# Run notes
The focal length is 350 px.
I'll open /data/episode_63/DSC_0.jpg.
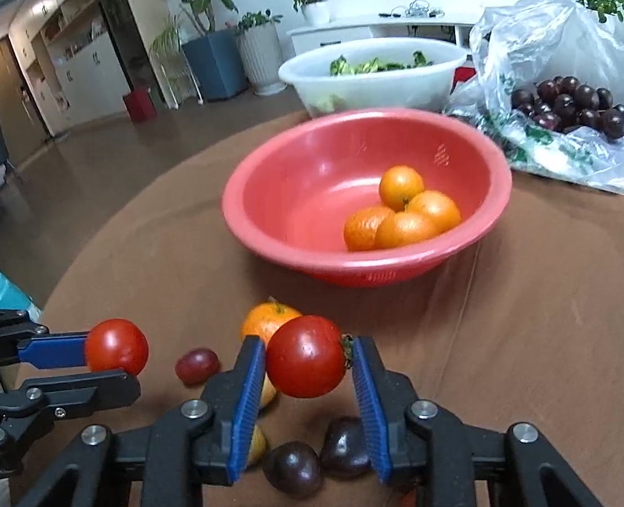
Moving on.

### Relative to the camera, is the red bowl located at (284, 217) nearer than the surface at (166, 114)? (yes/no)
yes

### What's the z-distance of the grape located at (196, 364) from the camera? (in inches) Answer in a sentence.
The grape located at (196, 364) appears at a camera distance of 7.3 inches.

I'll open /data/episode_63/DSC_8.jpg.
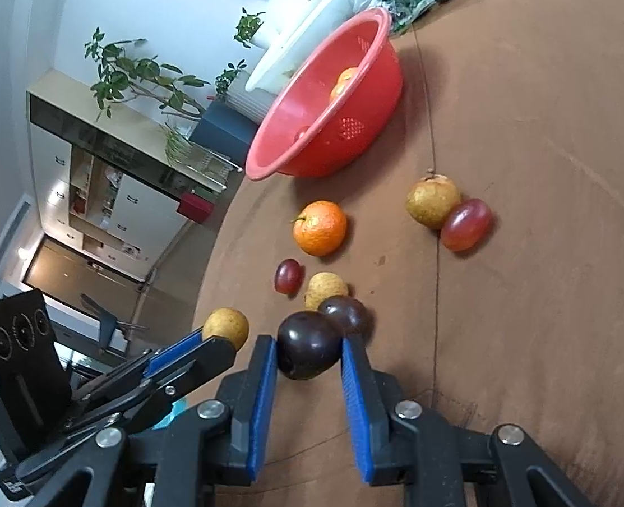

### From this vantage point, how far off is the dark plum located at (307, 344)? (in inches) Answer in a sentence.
The dark plum located at (307, 344) appears at a camera distance of 4.6 inches.

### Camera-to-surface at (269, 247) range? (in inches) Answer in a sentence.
Looking through the camera, the surface at (269, 247) is about 13.0 inches away.

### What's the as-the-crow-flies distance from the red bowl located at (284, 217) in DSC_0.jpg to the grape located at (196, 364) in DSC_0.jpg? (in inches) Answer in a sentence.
The direct distance between the red bowl located at (284, 217) in DSC_0.jpg and the grape located at (196, 364) in DSC_0.jpg works out to 5.4 inches.

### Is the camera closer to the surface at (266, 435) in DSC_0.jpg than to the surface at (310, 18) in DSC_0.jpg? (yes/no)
yes

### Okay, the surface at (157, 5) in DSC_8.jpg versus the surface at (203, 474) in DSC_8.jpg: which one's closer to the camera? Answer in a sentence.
For the surface at (157, 5) in DSC_8.jpg versus the surface at (203, 474) in DSC_8.jpg, closer to the camera is the surface at (203, 474) in DSC_8.jpg.

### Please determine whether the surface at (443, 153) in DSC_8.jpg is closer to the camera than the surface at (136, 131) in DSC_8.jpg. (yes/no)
yes

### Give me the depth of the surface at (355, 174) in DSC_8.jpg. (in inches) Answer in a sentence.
The surface at (355, 174) in DSC_8.jpg sits 10.2 inches from the camera.

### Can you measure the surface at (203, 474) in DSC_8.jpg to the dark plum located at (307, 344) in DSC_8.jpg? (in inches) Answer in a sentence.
As the crow flies, the surface at (203, 474) in DSC_8.jpg to the dark plum located at (307, 344) in DSC_8.jpg is 2.6 inches.

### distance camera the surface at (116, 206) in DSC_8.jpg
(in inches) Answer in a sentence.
The estimated depth of the surface at (116, 206) in DSC_8.jpg from the camera is 147.8 inches.

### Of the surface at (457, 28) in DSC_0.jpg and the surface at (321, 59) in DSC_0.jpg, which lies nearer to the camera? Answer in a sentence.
Of the surface at (457, 28) in DSC_0.jpg and the surface at (321, 59) in DSC_0.jpg, the shallower in depth is the surface at (321, 59) in DSC_0.jpg.

